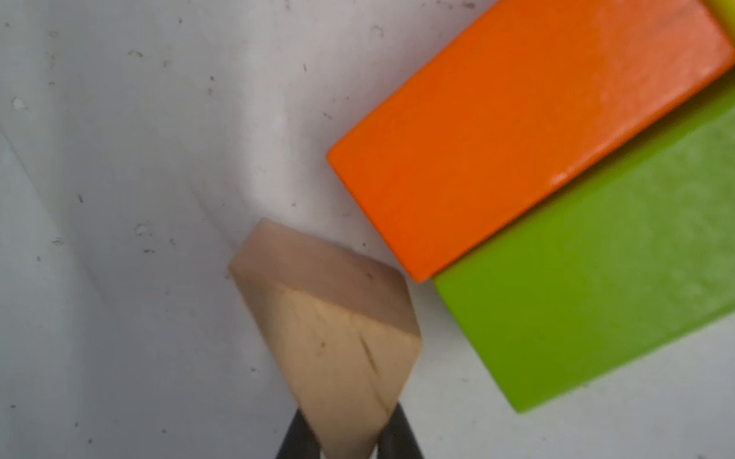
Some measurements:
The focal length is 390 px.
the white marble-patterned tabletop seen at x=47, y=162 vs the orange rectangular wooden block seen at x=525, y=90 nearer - the orange rectangular wooden block
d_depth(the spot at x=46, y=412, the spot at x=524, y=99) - 7.7 cm
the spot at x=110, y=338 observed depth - 12.8 cm
